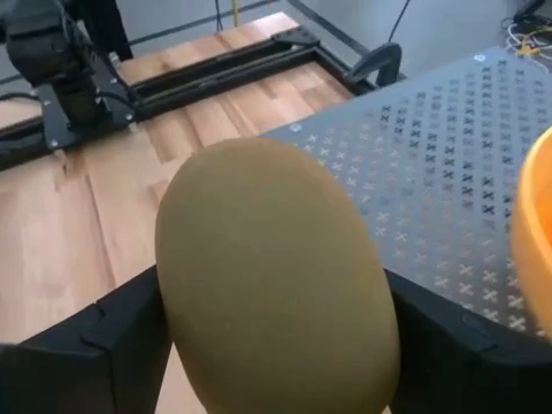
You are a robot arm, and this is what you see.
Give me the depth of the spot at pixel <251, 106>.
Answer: 0.552 m.
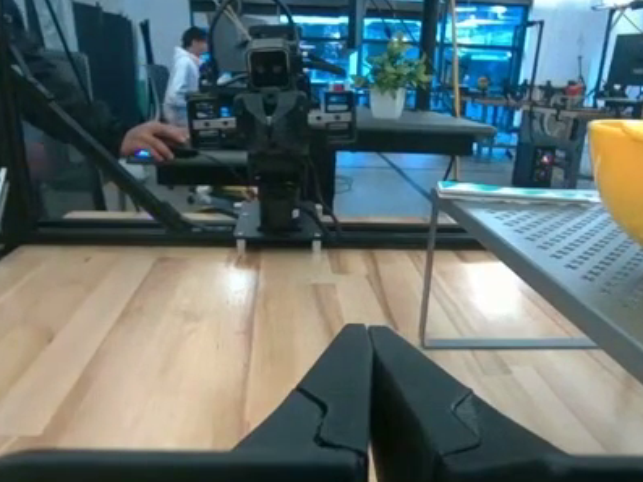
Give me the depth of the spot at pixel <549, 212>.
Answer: 0.389 m.
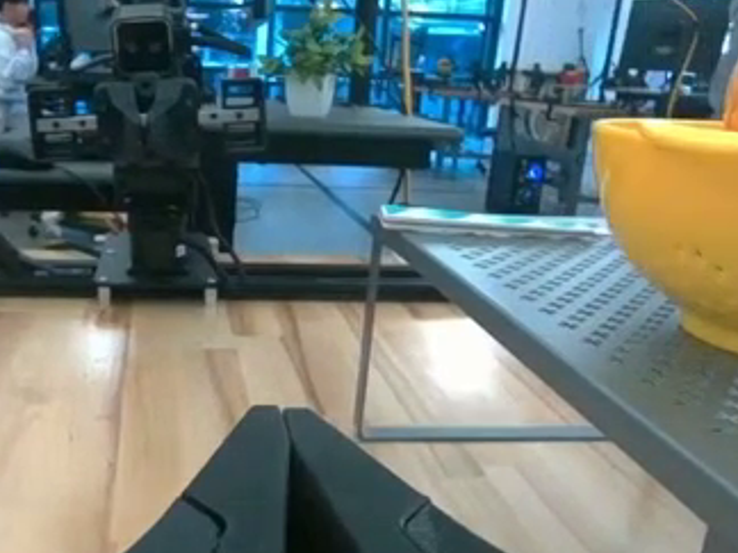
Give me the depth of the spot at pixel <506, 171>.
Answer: 5.650 m.
